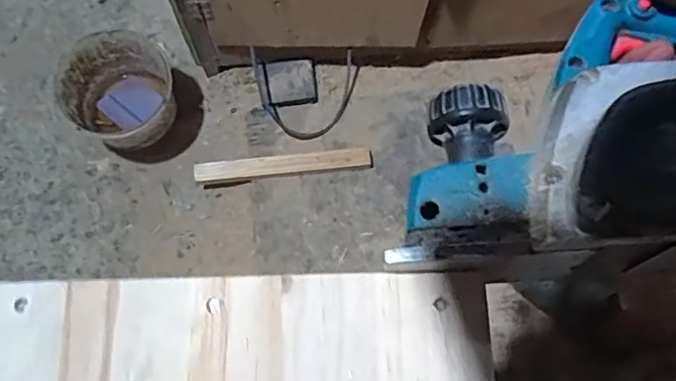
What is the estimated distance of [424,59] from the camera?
120.7cm

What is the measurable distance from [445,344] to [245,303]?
0.095 m

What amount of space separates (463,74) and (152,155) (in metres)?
0.685

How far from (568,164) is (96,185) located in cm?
108.7

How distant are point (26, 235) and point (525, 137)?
39.73 inches

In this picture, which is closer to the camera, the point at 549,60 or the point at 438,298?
the point at 438,298

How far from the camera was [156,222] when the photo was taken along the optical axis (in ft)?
3.750

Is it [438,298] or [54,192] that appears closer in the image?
[438,298]

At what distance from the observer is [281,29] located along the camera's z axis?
1.031 m

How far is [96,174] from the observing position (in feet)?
3.804

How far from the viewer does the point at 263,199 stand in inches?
45.00

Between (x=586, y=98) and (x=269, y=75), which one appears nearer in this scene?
(x=586, y=98)

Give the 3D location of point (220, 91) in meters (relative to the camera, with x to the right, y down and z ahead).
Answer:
(-0.252, -0.212, 1.214)

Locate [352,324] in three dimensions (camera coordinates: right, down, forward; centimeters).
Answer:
(0.7, 6.2, 26.1)

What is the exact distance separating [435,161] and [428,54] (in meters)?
0.236

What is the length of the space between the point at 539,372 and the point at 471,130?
0.884 metres

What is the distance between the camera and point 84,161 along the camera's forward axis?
1169 millimetres

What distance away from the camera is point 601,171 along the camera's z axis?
218 millimetres

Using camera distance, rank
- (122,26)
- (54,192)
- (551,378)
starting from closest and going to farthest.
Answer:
(551,378) < (54,192) < (122,26)

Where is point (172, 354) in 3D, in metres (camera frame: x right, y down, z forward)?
(-0.075, 0.075, 0.258)

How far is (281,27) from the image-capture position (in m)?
1.025

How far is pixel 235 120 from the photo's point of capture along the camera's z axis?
1.208 meters

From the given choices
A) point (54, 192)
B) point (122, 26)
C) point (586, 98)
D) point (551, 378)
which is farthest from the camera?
point (122, 26)
